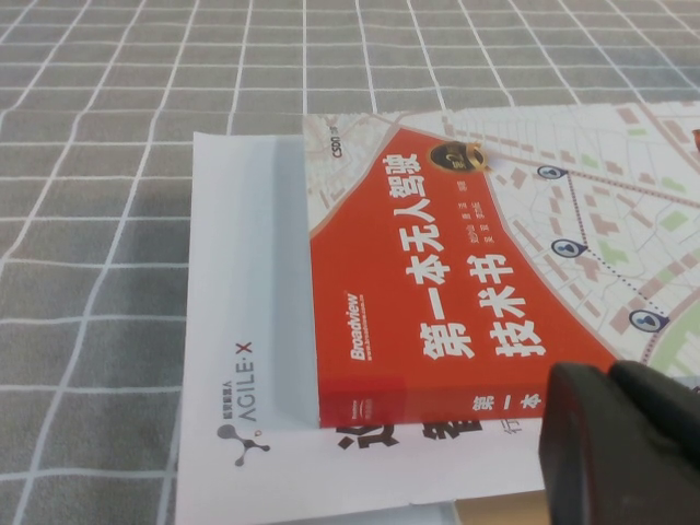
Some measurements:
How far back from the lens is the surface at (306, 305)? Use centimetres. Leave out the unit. 26.5
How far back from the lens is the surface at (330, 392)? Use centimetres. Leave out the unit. 21.4
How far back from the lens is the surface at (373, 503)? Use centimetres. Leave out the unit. 20.6
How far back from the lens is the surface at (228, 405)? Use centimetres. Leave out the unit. 22.9
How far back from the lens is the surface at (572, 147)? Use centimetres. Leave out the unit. 32.2
